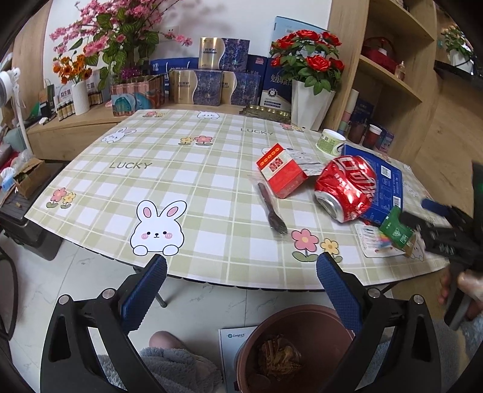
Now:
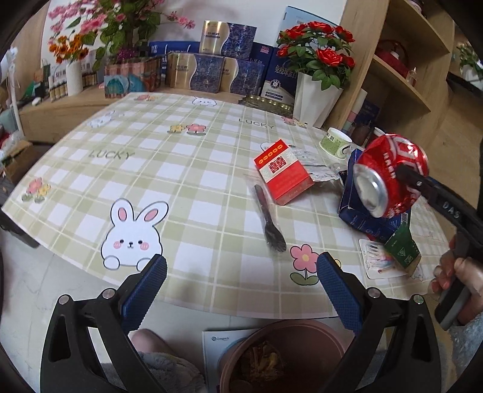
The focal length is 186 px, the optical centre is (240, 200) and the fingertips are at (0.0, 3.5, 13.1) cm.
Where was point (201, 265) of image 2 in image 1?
[217, 247]
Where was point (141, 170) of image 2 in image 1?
[159, 177]
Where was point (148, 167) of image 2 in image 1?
[165, 174]
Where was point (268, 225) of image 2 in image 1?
[271, 214]
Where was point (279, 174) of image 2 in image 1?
[278, 172]
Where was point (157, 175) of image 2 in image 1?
[174, 180]
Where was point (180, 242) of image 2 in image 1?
[199, 230]
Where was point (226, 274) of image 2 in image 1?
[238, 254]
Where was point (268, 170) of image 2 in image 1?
[268, 170]
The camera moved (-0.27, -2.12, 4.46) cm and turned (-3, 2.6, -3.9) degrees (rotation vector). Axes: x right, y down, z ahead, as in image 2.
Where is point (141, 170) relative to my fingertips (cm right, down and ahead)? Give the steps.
Same point in image 1: (159, 177)
Lens distortion: too large to triangulate
Estimated depth ≈ 24.0 cm
Right of the camera ≈ -14.4 cm
Down from the camera ≈ -4.4 cm
Offset = (right, down, depth) - fingertips = (-14.4, -4.4, 24.0) - (0.0, 3.5, 13.1) = (-14.4, -7.9, 10.9) cm
Is that point where the fingertips would close? no
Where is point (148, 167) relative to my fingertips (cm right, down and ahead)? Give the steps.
Same point in image 1: (165, 174)
Lens distortion: too large to triangulate
Estimated depth ≈ 24.8 cm
Right of the camera ≈ -13.6 cm
Down from the camera ≈ -4.9 cm
Offset = (right, down, depth) - fingertips = (-13.6, -4.9, 24.8) - (0.0, 3.5, 13.1) = (-13.6, -8.4, 11.7) cm
Is that point where the fingertips would close? no
